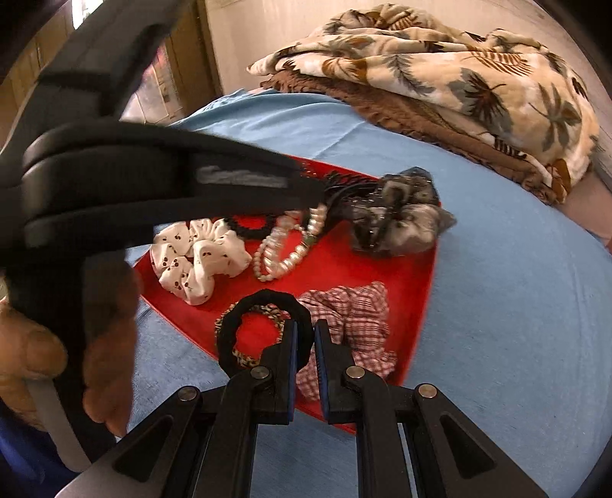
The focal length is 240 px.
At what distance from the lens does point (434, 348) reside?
166 mm

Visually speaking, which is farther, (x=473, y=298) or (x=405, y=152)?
(x=405, y=152)

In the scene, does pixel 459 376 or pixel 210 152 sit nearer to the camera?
pixel 210 152

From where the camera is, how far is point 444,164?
0.335 meters

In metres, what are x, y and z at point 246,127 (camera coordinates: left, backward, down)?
(0.121, -0.437, -0.298)

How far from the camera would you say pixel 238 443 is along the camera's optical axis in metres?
0.048

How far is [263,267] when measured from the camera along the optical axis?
0.702 ft

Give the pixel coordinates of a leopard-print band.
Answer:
(264, 310)

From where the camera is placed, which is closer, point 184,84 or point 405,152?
point 405,152

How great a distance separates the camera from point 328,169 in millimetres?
262

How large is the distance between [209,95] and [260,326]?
3.779 ft

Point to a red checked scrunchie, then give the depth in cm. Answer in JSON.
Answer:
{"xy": [352, 310], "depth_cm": 15.8}

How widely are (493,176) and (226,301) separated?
0.506 metres

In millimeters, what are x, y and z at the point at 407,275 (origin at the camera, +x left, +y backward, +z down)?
(-100, -207, 10)

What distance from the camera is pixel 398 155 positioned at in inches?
13.60

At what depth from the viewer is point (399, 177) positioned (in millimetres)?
183

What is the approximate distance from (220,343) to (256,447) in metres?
0.086

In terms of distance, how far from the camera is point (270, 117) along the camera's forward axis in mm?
445
